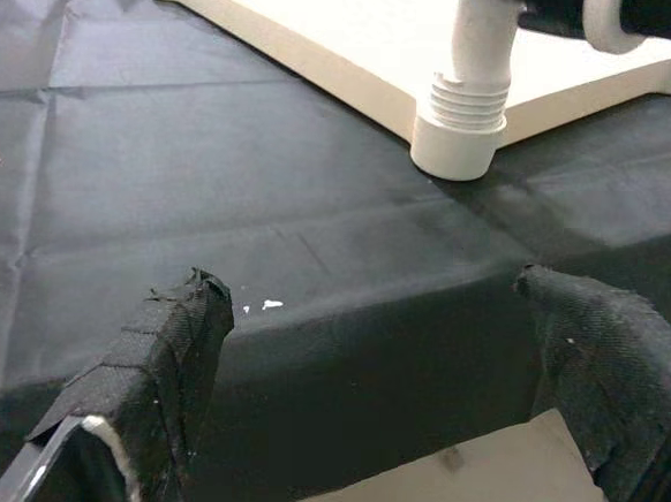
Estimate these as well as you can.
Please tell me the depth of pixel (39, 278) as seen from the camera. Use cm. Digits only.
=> 21.5
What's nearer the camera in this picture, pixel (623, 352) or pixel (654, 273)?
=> pixel (623, 352)
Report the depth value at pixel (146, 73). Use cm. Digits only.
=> 40.0
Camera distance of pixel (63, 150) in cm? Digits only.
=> 29.8
